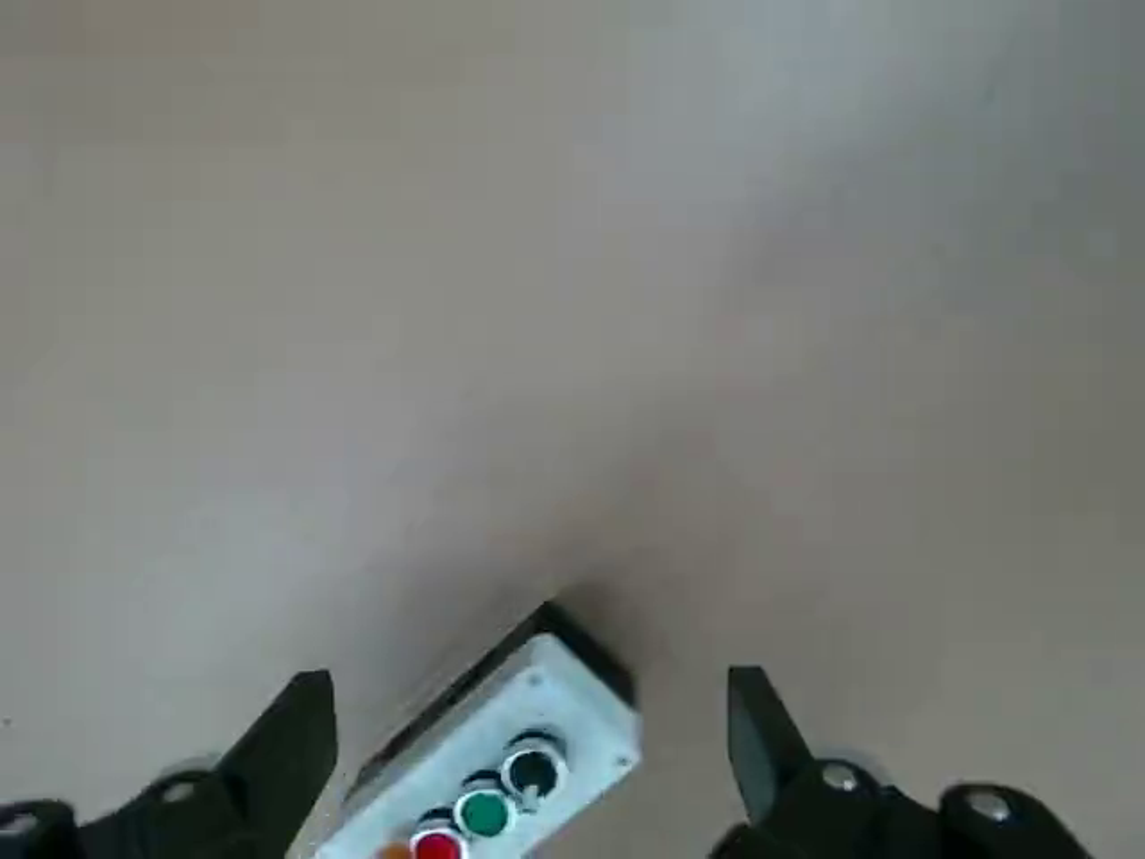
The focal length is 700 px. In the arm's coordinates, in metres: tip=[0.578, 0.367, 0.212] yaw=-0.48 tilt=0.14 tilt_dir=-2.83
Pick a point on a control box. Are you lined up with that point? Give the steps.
Control box: at (523, 743)
Spot straight below the gripper: (598, 455)
Error right in the image ≈ -0.028 m
Error up in the image ≈ -0.115 m
Image right, in the arm's axes = (cos(yaw), sin(yaw)) = (cos(-0.48), sin(-0.48)) = (0.887, -0.462)
Image up, in the arm's axes = (-sin(yaw), cos(yaw)) = (0.462, 0.887)
Move = error right * image right + error up * image up = -0.028 * (0.887, -0.462) + (-0.115) * (0.462, 0.887) = (-0.078, -0.089) m
Target = tip + move = (0.578, 0.367) + (-0.078, -0.089) = (0.500, 0.278) m
Distance to move = sqrt((-0.078)^2 + (-0.089)^2) = 0.118 m
Lined up (within 0.02 m)? 0.118 >= 0.02, so no
